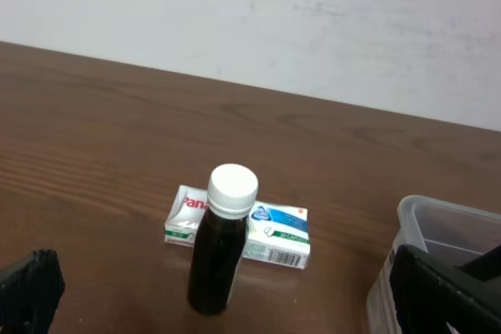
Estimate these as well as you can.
The forward offset of the white cap from the gripper's fingertips along the tool axis is 0.106 meters.
From the end effector fingertips to the container at pixel <455, 231> it is 0.228 meters.
The remaining forward travel before the fingers are even with the Panadol box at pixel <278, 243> is 0.146 meters.
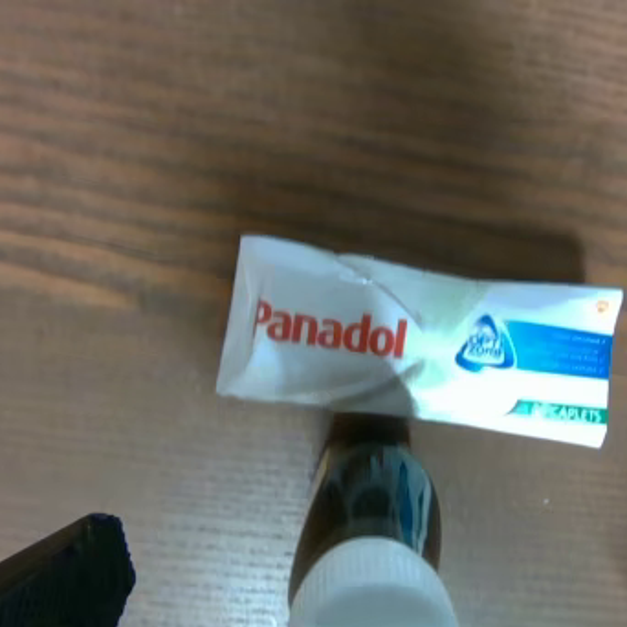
From the end effector fingertips to the white cap it is 0.012 meters.
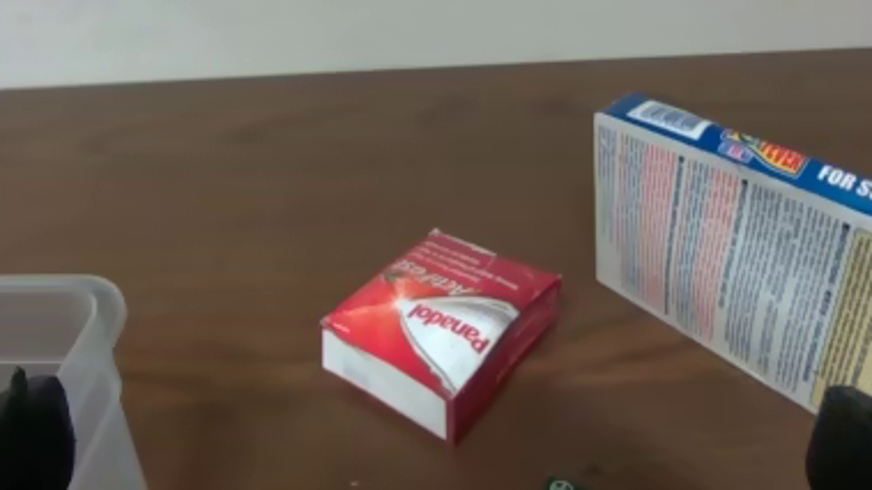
From the end effector fingertips to the long blue printed carton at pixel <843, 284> it is 0.219 meters.
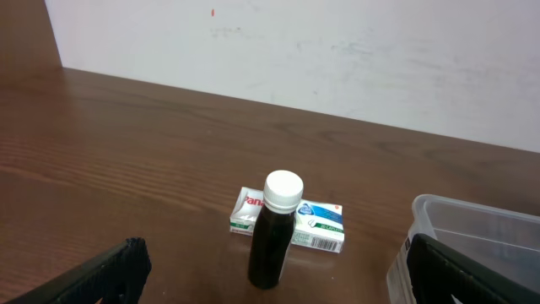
From the end effector fingertips to the container at pixel <490, 233> it is 0.248 meters.
